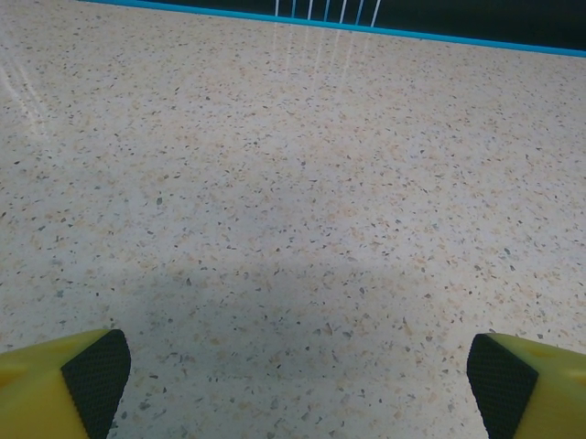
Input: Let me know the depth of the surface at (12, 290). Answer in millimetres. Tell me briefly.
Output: Estimated at 169 mm.
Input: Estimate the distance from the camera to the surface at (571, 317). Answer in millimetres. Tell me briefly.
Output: About 193 mm from the camera.
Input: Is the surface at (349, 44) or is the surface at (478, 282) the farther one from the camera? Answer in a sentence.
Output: The surface at (349, 44) is deeper.
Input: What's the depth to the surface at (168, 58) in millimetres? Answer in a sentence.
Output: Its depth is about 307 mm.
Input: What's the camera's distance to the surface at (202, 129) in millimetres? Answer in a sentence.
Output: I'd say 254 mm.
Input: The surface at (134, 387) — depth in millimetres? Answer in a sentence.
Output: The camera is 150 mm from the surface at (134, 387).
